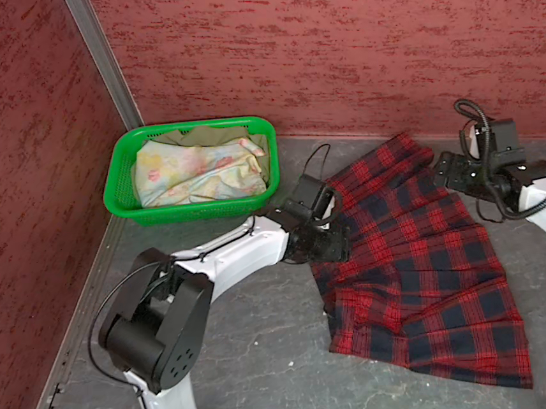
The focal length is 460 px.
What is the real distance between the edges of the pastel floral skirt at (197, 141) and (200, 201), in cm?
16.5
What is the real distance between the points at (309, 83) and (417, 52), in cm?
26.8
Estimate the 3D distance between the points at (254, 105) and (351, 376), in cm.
69.4
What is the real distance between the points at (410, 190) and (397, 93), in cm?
25.1
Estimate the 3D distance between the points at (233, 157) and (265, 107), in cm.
18.3
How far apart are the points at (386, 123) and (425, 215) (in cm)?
31.2
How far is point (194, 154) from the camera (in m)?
1.11
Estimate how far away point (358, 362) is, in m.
0.86
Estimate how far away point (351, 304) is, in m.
0.86
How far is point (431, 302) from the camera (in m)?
0.92
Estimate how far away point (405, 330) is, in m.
0.87
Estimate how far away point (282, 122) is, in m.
1.24
